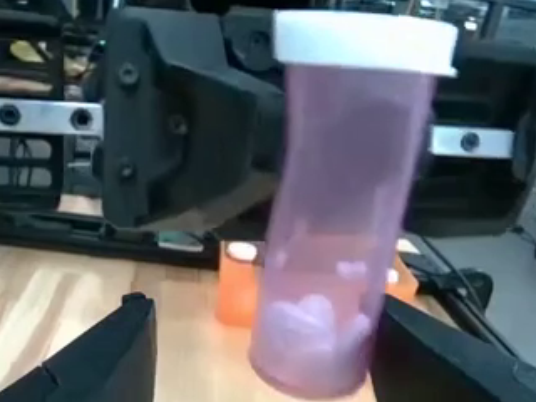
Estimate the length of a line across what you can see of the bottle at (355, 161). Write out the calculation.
Real span ≈ 6.2 cm
Endpoints: (339, 398), (366, 14)
Span in pixels = √((366 - 339)² + (398 - 14)²) = 385 px
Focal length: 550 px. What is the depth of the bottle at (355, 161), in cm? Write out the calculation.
Distance from the camera = focal length · real span / span in pixels = 550 · 6.2 / 385 = 8.9 cm
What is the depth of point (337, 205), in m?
0.084
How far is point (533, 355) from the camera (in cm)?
219.7
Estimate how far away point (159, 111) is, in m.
0.142
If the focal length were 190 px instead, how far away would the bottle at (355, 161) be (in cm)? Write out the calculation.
Distance from the camera = focal length · real span / span in pixels = 190 · 6.2 / 385 = 3.1 cm
